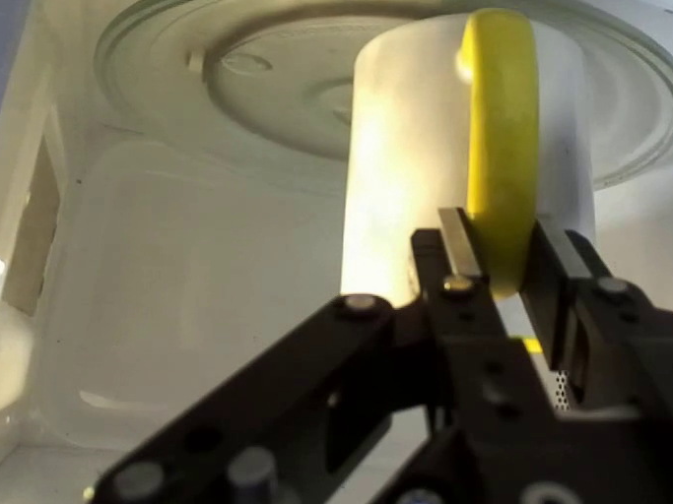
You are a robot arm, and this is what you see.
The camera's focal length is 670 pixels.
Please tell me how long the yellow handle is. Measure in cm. 7.3 cm
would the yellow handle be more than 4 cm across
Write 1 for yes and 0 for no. 0
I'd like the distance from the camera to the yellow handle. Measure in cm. 16.5 cm
